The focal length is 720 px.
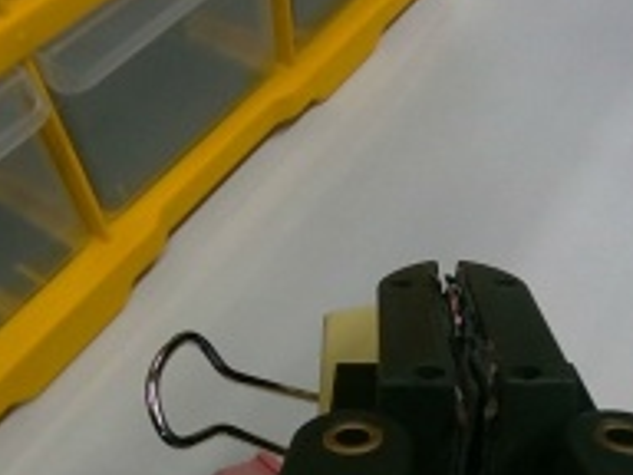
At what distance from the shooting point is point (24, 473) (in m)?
0.248

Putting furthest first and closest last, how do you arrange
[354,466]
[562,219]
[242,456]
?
1. [562,219]
2. [242,456]
3. [354,466]

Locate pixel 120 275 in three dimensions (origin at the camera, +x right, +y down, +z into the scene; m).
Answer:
(-0.073, 0.015, 0.277)

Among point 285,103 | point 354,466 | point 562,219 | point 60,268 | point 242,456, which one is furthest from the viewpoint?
point 285,103

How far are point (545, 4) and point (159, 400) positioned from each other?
11.97 inches

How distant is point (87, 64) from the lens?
0.227m

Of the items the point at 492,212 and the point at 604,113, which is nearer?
the point at 492,212

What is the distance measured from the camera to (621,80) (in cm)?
36.5

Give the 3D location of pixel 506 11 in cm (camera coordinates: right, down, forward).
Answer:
(10.7, -12.5, 40.3)

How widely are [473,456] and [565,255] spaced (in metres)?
0.233

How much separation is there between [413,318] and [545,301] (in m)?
0.203

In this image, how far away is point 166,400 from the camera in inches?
10.35

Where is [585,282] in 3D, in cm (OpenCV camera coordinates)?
(11.1, 1.8, 28.7)

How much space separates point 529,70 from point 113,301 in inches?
9.28

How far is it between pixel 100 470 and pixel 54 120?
4.60 inches

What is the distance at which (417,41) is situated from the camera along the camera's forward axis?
1.276 feet

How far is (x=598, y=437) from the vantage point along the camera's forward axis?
0.069 metres

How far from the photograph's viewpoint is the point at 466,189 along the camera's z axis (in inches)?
12.66

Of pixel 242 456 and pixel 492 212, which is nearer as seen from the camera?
pixel 242 456

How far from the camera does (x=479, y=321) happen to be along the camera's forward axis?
3.64 inches

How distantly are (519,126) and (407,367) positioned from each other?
0.937 feet

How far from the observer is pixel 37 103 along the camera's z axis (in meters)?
0.218

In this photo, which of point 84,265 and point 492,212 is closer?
point 84,265
